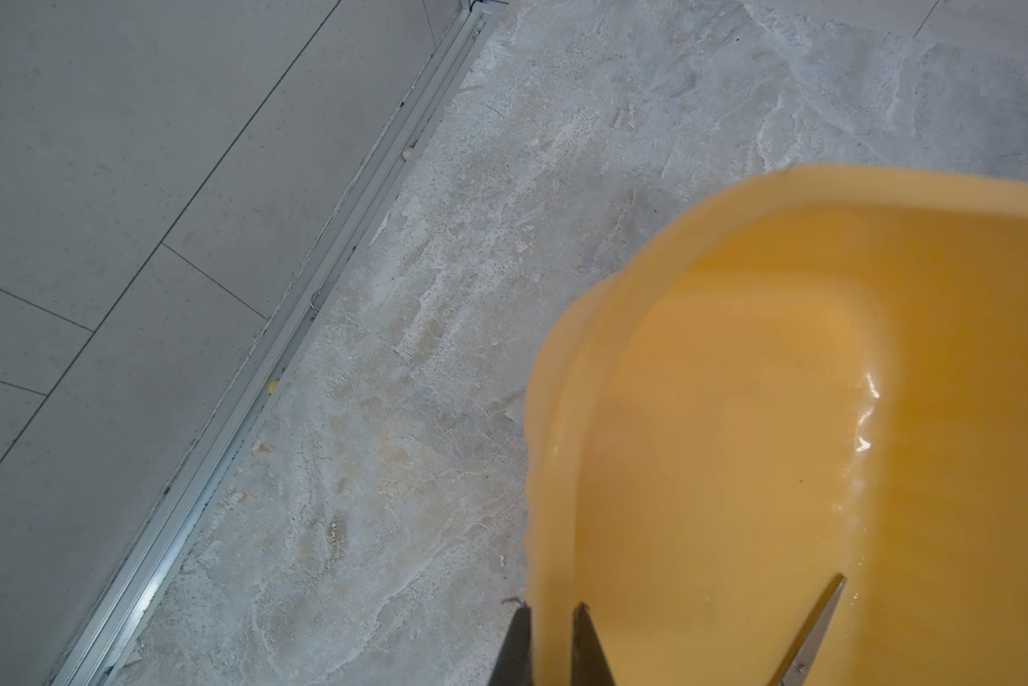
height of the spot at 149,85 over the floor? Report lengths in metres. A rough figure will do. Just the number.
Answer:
0.09
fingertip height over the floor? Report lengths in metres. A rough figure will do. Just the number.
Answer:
0.13
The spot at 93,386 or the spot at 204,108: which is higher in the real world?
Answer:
spot at 204,108
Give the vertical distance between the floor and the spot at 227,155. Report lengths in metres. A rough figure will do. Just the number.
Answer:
0.04
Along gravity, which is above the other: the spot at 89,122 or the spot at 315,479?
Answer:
spot at 89,122
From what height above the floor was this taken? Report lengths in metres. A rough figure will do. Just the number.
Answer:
0.23
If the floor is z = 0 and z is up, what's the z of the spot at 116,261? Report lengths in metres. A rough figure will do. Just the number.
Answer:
0.05
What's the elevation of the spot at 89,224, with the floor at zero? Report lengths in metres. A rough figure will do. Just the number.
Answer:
0.07
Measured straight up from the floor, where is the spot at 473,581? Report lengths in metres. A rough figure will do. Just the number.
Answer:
0.00
